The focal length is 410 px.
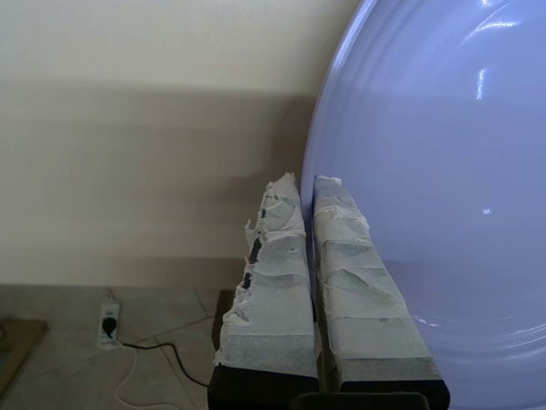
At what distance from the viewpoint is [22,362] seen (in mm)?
1108

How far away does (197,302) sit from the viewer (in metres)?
1.23

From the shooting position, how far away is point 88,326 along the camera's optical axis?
4.029ft

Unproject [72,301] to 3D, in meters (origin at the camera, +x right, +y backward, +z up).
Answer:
(-0.585, -1.193, -0.284)

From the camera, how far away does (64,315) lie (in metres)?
1.21

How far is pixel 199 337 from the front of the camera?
127.4 cm

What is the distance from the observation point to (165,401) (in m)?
1.35

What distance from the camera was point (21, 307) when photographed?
118.2cm

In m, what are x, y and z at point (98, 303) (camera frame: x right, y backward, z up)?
(-0.513, -1.199, -0.291)

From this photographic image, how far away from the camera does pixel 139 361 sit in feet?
4.21

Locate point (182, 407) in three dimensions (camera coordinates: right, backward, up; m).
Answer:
(-0.303, -1.354, -0.680)

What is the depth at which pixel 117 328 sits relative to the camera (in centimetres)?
123.6
